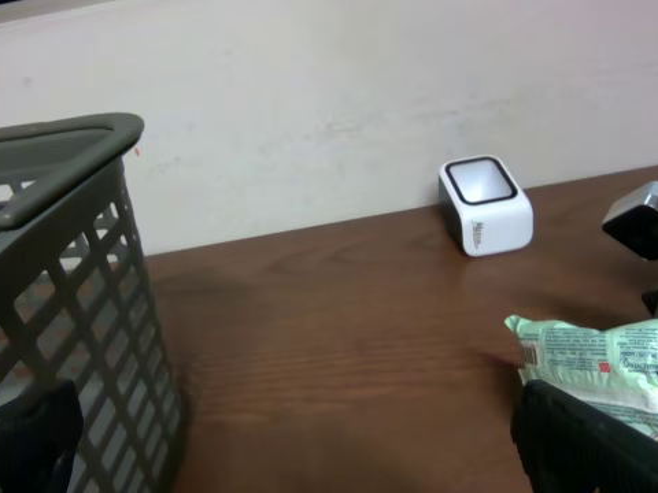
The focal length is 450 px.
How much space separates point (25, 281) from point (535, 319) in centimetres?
45.2

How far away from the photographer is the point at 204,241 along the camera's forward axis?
0.695 m

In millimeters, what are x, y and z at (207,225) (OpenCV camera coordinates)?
(-190, -33, 682)

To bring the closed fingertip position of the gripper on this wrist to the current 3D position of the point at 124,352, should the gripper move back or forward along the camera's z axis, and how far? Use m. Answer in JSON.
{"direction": "forward", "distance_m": 0.174}

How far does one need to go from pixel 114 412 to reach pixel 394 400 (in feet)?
0.792

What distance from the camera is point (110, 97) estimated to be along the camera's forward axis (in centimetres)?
57.6

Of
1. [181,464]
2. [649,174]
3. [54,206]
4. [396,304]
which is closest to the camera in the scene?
[54,206]

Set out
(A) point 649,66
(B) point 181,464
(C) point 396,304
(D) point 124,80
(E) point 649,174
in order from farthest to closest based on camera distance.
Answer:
1. (E) point 649,174
2. (A) point 649,66
3. (D) point 124,80
4. (C) point 396,304
5. (B) point 181,464

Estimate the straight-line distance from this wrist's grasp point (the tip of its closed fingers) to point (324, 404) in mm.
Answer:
333

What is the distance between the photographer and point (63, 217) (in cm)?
20.5

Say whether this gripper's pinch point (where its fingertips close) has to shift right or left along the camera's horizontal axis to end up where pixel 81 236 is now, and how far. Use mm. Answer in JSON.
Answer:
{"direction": "left", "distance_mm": 131}

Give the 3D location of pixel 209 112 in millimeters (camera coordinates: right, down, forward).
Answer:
(-166, -184, 602)

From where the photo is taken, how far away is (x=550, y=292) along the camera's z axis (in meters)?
0.504

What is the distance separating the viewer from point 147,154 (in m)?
0.618

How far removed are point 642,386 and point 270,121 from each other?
51.0 centimetres

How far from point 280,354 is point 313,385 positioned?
0.059 m

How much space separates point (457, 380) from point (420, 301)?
0.116 m

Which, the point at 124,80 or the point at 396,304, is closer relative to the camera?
the point at 396,304

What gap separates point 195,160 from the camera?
2.070ft

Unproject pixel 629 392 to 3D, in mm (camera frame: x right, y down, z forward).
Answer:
(162, 79, 252)

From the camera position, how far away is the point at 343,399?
41.3 centimetres

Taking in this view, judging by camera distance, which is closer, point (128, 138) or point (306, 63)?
point (128, 138)

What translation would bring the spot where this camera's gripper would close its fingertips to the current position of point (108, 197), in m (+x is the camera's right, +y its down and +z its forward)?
(-0.122, -0.063, 0.159)

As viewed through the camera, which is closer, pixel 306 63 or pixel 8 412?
pixel 8 412

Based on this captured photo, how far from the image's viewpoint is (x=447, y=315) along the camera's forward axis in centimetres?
49.1

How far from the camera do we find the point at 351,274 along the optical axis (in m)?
0.578

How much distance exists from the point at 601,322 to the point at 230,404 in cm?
37.1
